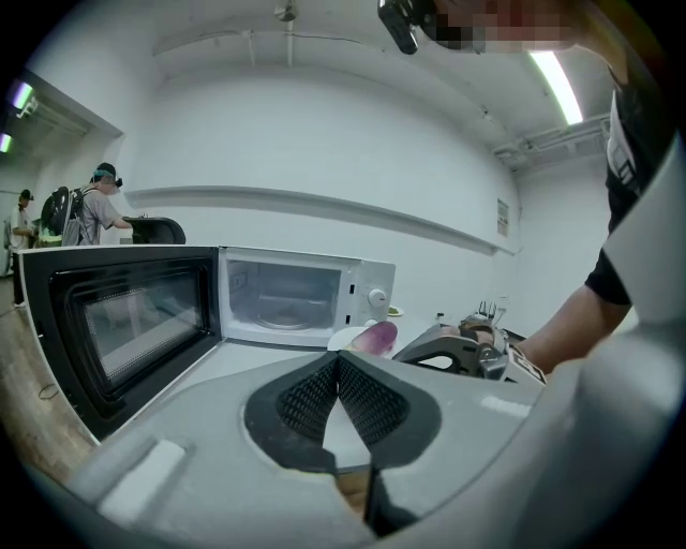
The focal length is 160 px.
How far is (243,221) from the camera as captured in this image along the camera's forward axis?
4.335 ft

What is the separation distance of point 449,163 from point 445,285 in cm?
153.8

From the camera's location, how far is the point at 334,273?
0.405 metres

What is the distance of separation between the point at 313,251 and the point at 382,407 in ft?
4.842

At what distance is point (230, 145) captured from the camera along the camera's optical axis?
106.7 centimetres

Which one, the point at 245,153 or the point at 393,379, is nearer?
the point at 393,379

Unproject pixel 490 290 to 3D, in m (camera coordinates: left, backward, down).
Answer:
(-2.490, -2.120, 0.309)

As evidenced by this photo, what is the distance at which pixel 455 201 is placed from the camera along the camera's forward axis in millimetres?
1612

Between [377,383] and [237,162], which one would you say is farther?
[237,162]

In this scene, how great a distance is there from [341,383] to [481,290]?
297.1 cm

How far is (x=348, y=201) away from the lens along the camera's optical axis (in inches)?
53.84

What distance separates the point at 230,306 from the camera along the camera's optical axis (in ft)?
1.296

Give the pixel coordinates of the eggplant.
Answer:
(375, 337)

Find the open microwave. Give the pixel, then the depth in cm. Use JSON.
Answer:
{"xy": [288, 296], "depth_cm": 65.0}

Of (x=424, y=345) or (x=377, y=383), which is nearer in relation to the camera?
(x=377, y=383)

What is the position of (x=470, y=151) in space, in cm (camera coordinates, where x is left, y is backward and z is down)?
(-182.9, -160.7, -169.4)

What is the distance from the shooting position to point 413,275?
5.703ft

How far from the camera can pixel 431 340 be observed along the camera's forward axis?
0.186 m

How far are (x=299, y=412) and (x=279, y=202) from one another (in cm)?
157.3
